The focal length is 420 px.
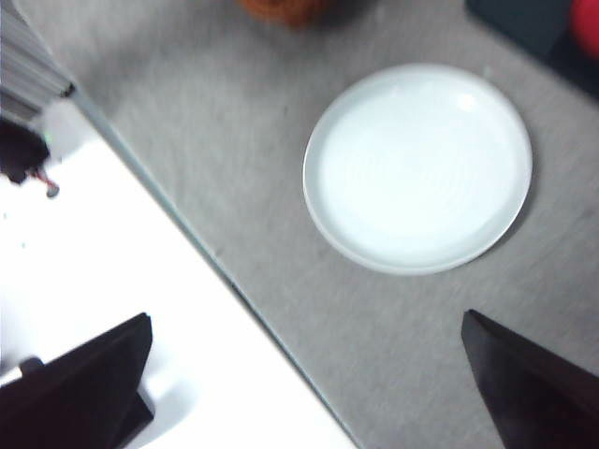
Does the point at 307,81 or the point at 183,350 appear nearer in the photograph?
the point at 183,350

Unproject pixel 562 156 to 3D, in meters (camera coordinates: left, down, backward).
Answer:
(-0.206, -0.053, -0.341)

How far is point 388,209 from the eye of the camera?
36.8cm

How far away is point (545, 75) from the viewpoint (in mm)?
359

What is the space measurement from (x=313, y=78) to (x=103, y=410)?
0.38 m

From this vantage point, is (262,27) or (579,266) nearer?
(579,266)

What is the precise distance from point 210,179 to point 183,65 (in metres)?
0.14

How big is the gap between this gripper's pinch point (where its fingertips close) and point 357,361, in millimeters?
245

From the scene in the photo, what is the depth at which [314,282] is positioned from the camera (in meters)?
0.38

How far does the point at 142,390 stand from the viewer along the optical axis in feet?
1.30

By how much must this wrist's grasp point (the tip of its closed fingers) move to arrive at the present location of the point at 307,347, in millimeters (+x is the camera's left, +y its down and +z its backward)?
(1, 78, -240)

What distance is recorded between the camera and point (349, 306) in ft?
1.19

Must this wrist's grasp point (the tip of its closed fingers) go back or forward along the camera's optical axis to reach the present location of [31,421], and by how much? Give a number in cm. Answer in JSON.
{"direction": "back", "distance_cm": 4.7}

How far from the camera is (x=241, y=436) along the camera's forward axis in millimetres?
362

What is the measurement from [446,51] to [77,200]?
41.3 centimetres

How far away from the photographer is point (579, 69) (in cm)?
34.7

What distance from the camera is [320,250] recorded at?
1.247 feet

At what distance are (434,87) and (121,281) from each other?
35.5cm

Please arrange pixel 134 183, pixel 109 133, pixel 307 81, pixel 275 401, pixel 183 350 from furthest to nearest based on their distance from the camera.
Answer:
pixel 109 133 > pixel 134 183 > pixel 307 81 > pixel 183 350 > pixel 275 401

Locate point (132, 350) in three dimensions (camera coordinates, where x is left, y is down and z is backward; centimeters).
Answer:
(4.5, 3.3, -11.0)

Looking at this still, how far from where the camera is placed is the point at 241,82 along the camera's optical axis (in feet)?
1.46

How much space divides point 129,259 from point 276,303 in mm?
166

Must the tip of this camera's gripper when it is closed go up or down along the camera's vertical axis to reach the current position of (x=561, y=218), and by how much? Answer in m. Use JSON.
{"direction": "up", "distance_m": 0.033}

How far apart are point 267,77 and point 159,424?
1.151 feet

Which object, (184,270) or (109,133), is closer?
(184,270)

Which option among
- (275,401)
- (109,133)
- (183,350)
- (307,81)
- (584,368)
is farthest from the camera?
(109,133)

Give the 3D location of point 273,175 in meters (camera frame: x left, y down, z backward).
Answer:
(0.032, -0.047, -0.410)
